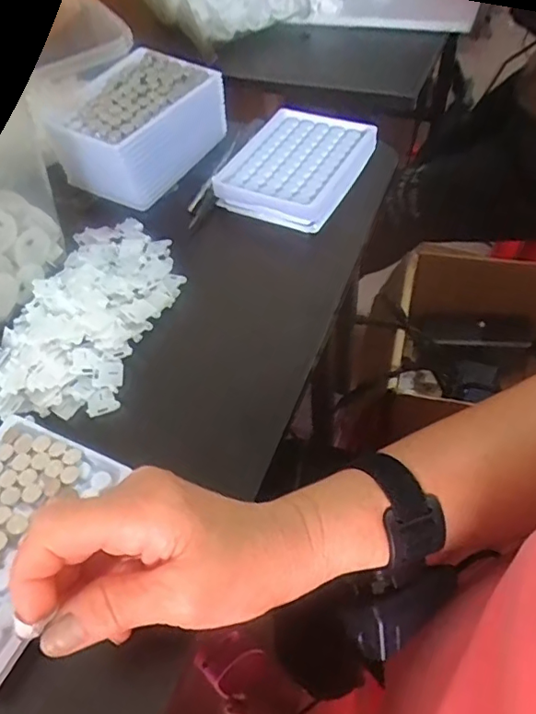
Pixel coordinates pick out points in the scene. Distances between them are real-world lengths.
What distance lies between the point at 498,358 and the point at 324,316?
294 millimetres

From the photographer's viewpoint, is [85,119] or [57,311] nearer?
[57,311]

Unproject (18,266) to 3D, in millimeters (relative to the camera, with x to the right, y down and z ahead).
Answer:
(-184, -67, 399)

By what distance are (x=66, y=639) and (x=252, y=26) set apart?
633 millimetres

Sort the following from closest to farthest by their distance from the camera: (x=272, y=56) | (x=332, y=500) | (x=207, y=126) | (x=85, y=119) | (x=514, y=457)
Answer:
(x=332, y=500) < (x=514, y=457) < (x=85, y=119) < (x=207, y=126) < (x=272, y=56)

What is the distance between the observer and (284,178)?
453mm

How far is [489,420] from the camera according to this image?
0.330 meters

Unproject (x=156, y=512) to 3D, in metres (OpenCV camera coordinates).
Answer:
(-0.047, 0.065, 0.226)

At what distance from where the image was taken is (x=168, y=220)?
1.629 feet

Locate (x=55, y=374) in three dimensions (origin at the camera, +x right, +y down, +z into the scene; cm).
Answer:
(-14.4, 1.2, 36.7)

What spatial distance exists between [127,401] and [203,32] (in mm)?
424

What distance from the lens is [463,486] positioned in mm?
300

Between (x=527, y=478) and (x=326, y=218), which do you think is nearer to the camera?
(x=527, y=478)

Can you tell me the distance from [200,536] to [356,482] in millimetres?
102

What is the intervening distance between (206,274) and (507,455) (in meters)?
0.316

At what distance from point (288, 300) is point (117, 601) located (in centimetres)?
33.0

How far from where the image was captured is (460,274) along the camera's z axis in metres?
0.658

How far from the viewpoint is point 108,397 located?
36.6 cm

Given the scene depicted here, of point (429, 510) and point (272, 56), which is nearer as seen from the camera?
point (429, 510)

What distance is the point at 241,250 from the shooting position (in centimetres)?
48.9

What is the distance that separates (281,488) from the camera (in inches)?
24.73

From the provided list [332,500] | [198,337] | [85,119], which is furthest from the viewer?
[198,337]

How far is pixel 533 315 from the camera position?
0.668 metres
